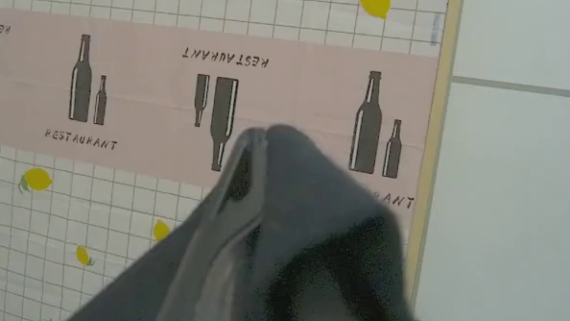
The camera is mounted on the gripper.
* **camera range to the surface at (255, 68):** 864 mm.
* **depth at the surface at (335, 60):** 834 mm.
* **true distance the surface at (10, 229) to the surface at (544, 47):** 1185 mm.
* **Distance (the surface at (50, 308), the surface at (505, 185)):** 991 mm.
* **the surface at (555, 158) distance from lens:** 956 mm.
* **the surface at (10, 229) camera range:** 1030 mm.
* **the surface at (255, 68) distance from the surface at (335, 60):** 148 mm.
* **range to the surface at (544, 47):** 926 mm.
